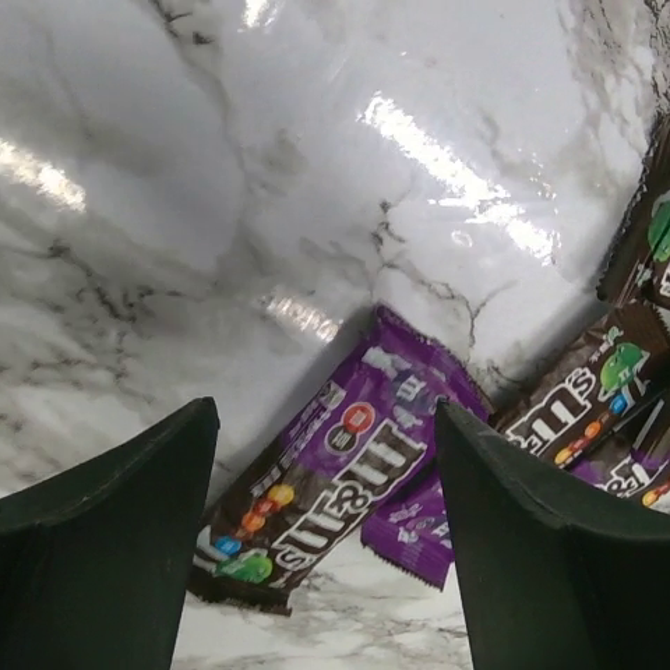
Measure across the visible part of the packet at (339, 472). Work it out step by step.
Real span ≈ 12.6 cm
Opposite edges: (233, 602), (442, 348)
Span in pixels = √((442 - 233)² + (602 - 348)²) = 329 px
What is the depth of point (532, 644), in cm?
7.4
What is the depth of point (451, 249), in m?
0.178
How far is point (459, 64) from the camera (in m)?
0.150
